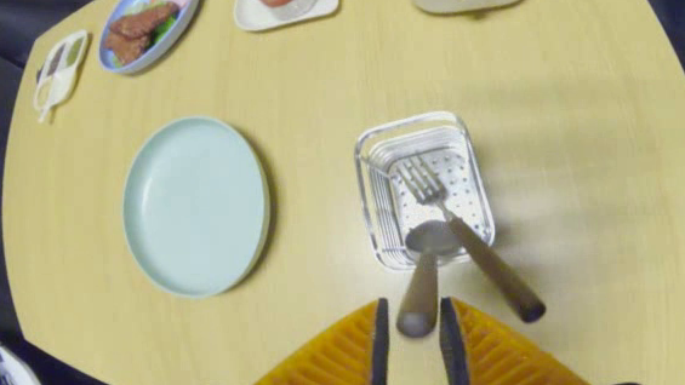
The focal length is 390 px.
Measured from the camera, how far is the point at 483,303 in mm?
297

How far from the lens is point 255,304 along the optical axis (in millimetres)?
368

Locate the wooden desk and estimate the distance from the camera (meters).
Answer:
(598, 116), 0.280 meters

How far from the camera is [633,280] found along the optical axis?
0.824ft

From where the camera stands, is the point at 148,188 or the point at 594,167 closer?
the point at 594,167

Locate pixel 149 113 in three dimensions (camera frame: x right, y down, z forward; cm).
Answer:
(-25.8, -10.6, 45.8)

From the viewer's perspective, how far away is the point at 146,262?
39.9 centimetres

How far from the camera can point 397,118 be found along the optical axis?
0.346 m

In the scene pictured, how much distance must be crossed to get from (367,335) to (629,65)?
35.0 cm

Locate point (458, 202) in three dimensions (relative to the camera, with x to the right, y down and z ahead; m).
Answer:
(0.093, 0.011, 0.306)

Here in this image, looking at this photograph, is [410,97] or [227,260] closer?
[410,97]

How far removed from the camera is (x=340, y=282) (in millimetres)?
344

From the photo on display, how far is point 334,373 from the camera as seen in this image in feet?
0.322

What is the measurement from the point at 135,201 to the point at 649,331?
547 millimetres

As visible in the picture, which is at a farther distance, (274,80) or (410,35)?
(274,80)

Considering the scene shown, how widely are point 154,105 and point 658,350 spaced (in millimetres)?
631

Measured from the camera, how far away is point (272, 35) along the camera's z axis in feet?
1.343

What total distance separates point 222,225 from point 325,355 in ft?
0.999

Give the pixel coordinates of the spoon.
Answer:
(422, 271)

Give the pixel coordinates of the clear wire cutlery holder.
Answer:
(462, 176)
